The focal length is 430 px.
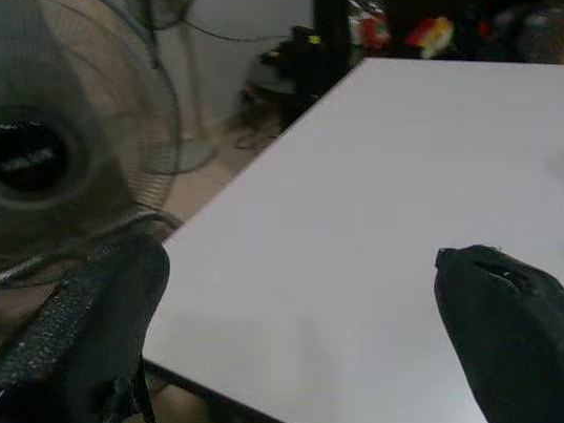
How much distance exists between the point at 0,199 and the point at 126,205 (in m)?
0.23

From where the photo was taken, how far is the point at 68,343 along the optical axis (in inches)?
2.36

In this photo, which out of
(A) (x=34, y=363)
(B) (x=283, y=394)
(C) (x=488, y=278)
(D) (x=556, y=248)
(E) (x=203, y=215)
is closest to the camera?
(A) (x=34, y=363)

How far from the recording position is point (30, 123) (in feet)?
1.75

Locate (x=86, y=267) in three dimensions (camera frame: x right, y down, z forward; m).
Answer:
(-0.034, 0.010, 0.073)

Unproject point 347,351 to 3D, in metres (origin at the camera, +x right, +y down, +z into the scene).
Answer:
(0.041, 0.087, 0.265)

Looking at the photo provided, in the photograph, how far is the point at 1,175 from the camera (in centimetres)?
53.0

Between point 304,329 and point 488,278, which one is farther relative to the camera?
point 304,329

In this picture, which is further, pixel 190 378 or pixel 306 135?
pixel 306 135

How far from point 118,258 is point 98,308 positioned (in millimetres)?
13

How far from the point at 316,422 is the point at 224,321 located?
94mm

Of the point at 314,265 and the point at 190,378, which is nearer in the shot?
the point at 190,378

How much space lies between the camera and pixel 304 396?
0.24m

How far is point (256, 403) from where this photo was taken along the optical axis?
0.798 feet

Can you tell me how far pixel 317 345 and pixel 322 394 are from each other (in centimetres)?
3.3

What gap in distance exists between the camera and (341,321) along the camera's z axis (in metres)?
0.28

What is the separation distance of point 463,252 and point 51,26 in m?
0.61

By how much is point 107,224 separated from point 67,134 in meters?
0.24

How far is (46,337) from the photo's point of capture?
0.06 metres

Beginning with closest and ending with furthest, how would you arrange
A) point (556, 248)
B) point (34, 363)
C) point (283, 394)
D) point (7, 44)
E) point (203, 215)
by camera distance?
point (34, 363) → point (283, 394) → point (556, 248) → point (203, 215) → point (7, 44)

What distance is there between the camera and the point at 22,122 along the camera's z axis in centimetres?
52.9

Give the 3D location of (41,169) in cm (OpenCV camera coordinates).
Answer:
(-31.5, -5.5, 55.3)

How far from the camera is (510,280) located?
77 mm
